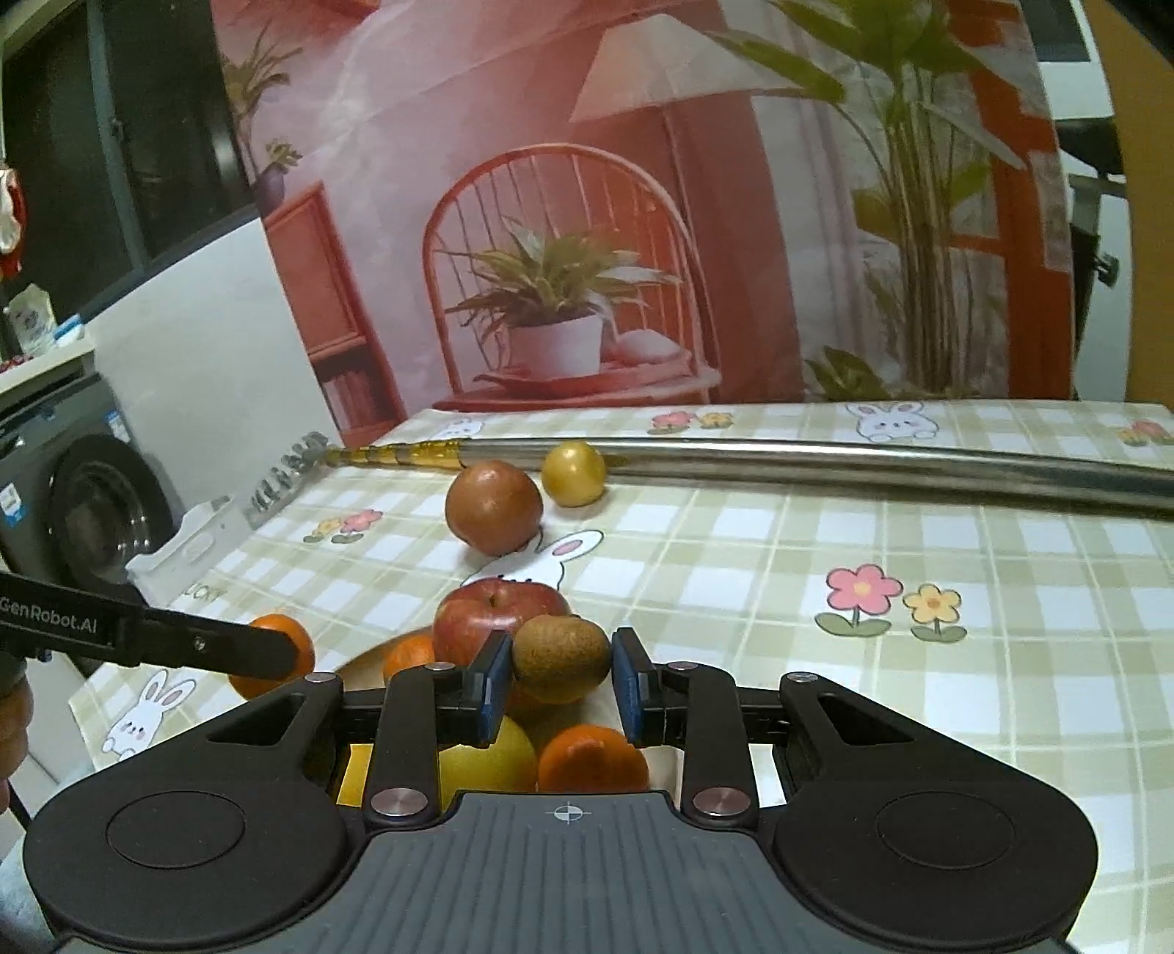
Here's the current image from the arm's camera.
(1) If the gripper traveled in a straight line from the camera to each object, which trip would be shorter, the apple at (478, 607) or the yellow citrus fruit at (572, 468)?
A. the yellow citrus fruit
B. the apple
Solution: B.
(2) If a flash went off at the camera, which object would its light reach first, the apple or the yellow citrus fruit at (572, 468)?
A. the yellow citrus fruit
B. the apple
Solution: B.
